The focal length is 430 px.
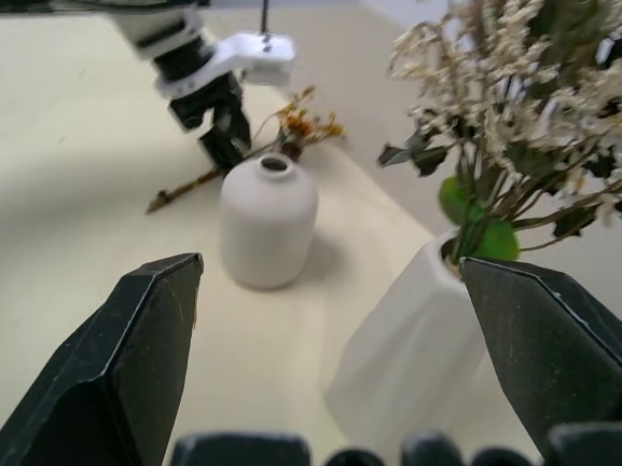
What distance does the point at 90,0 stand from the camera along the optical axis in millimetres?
266

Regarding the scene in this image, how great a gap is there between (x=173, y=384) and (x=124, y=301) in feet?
0.071

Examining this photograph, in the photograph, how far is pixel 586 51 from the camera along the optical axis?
0.126 m

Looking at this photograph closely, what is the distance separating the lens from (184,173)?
0.417 m

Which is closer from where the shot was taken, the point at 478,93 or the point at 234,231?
the point at 478,93

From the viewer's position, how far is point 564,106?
0.136 m

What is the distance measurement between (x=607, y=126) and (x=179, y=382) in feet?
0.473

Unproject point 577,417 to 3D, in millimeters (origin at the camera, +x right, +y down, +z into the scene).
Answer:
(41, 29, 67)

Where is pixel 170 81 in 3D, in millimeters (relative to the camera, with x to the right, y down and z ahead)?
(-119, -128, 355)

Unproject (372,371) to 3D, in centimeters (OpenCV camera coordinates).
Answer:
(3.3, 7.4, 23.0)

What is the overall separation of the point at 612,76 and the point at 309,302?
252 millimetres

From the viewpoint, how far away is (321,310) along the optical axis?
0.335 metres

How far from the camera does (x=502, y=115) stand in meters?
0.146

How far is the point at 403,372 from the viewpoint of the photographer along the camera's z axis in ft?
0.712

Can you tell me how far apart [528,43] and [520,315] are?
0.096 m

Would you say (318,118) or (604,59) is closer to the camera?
(604,59)

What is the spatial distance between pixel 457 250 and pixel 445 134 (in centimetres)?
5.3

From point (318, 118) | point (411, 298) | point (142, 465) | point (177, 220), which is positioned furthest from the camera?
point (318, 118)

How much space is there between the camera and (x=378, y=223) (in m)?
0.421

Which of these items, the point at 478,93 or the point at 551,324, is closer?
the point at 551,324

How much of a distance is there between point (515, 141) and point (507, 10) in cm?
4.3

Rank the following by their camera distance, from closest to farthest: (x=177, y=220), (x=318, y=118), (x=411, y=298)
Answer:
(x=411, y=298)
(x=177, y=220)
(x=318, y=118)

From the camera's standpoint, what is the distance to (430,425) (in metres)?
0.239
